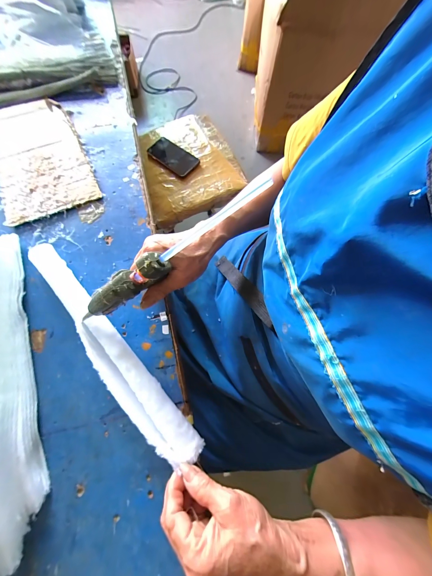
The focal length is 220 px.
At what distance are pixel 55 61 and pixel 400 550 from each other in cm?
90.4

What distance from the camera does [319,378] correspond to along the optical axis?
0.187 m

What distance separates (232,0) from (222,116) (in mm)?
948

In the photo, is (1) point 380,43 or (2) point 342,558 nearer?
(1) point 380,43

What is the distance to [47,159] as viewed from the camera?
0.380 meters

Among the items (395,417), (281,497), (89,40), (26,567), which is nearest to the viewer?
(395,417)

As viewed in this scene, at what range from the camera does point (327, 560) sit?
18.7cm

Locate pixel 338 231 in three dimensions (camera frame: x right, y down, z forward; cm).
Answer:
(8.7, -4.0, 15.5)

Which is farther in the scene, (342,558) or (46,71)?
(46,71)

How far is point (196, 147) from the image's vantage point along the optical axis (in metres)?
0.678

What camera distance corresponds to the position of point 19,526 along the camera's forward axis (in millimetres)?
213

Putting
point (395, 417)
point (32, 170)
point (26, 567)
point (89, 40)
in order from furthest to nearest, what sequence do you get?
point (89, 40)
point (32, 170)
point (26, 567)
point (395, 417)

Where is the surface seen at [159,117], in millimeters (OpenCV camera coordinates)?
(-354, -1071, 1375)

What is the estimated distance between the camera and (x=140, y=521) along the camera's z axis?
0.765ft

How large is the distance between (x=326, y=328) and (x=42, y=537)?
35.6cm

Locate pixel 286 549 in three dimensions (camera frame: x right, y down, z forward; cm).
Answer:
(5.9, 21.9, 18.3)

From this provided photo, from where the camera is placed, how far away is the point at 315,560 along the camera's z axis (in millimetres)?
184

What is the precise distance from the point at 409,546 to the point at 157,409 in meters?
0.270

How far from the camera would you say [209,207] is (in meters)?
0.637

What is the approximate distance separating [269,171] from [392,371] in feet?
0.968

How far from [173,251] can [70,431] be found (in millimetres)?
247

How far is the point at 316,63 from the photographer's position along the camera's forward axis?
0.828 meters

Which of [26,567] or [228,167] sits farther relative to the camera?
[228,167]
